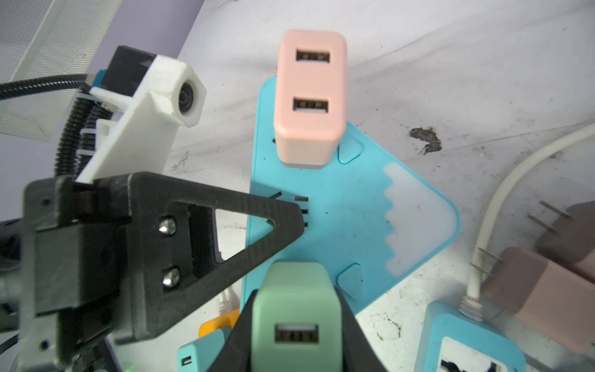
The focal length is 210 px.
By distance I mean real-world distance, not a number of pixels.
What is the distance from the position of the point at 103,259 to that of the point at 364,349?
0.323ft

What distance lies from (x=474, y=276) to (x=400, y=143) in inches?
4.85

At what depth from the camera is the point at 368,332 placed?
0.190 metres

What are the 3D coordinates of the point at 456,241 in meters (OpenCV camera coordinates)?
(0.139, 0.050, 0.179)

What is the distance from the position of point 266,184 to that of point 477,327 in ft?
0.543

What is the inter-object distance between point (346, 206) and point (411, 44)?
0.755 feet

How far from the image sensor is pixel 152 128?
5.03 inches

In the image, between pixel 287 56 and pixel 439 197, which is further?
pixel 439 197

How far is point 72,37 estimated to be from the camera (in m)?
0.285

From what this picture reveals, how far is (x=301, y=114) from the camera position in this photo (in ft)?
0.236

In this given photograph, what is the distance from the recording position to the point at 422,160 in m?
0.205

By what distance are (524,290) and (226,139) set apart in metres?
0.351

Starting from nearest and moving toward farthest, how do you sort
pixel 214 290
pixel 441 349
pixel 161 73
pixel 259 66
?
1. pixel 214 290
2. pixel 161 73
3. pixel 441 349
4. pixel 259 66

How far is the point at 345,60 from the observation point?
76mm

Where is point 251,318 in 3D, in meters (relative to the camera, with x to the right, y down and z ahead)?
(-0.015, 0.046, 0.075)

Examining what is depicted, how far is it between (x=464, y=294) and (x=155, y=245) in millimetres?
220

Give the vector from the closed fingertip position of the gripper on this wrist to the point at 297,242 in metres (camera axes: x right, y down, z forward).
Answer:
(0.003, -0.020, 0.015)

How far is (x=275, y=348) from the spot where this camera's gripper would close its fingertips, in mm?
38

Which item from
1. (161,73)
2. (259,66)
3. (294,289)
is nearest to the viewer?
(294,289)

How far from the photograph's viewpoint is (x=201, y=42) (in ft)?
1.459

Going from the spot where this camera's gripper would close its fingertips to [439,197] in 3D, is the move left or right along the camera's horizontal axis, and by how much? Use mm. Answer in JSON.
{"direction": "right", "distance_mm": 80}

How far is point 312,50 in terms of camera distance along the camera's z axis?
0.076 meters

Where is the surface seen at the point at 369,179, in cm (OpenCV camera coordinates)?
(4.1, 0.0, 11.3)

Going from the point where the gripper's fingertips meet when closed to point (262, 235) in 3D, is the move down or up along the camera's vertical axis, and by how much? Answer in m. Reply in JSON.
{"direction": "up", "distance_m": 0.023}

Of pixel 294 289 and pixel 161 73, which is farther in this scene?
pixel 161 73

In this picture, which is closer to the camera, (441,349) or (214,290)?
(214,290)

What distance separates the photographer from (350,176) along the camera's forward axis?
0.113m
